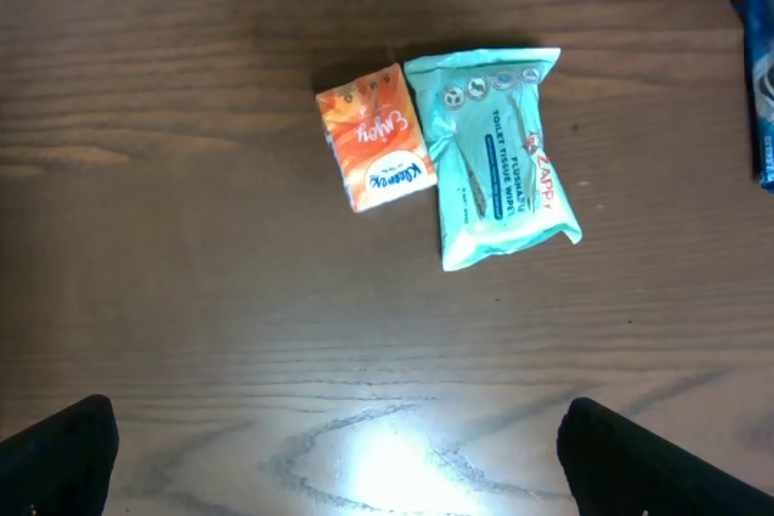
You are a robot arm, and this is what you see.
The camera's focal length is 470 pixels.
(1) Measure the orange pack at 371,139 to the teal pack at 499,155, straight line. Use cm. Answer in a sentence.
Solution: Measured point to point, the orange pack at 371,139 and the teal pack at 499,155 are 7.2 cm apart.
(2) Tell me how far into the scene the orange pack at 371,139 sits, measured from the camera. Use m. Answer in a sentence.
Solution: The orange pack at 371,139 appears at a camera distance of 0.271 m.
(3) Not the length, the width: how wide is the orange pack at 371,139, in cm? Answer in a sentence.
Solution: To grasp the orange pack at 371,139, the gripper must open about 5.0 cm.
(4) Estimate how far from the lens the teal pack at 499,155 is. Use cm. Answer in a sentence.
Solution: The camera sees the teal pack at 499,155 at a depth of 25.7 cm.
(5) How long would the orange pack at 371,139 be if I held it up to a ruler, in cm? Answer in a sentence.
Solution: At full length, the orange pack at 371,139 measures close to 7.4 cm.
